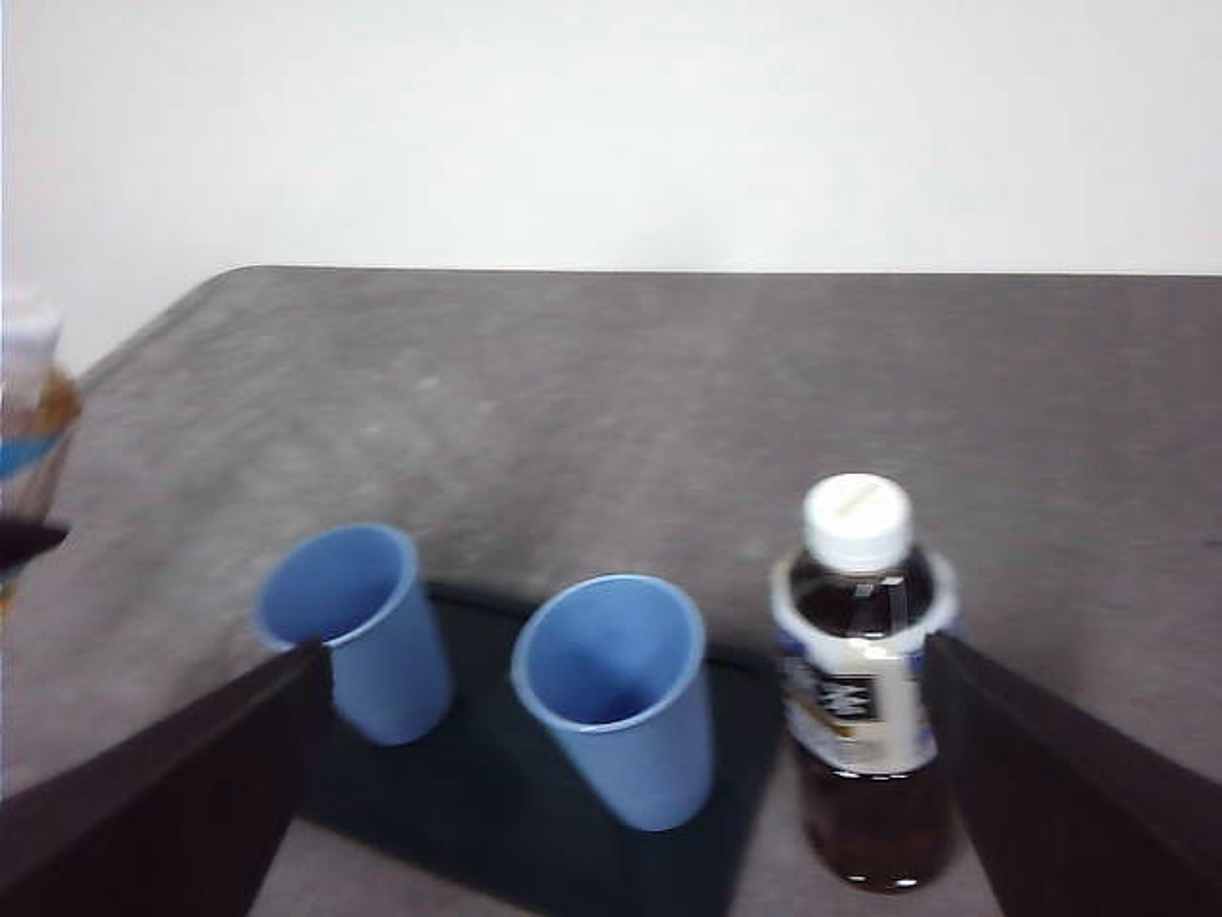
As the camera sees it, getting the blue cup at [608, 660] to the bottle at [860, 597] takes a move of 3.3 inches right, 2.2 inches up and 5.7 inches back.
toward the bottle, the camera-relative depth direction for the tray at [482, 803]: closer
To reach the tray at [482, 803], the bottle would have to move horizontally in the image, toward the left.
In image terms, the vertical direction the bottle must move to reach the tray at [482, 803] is down.
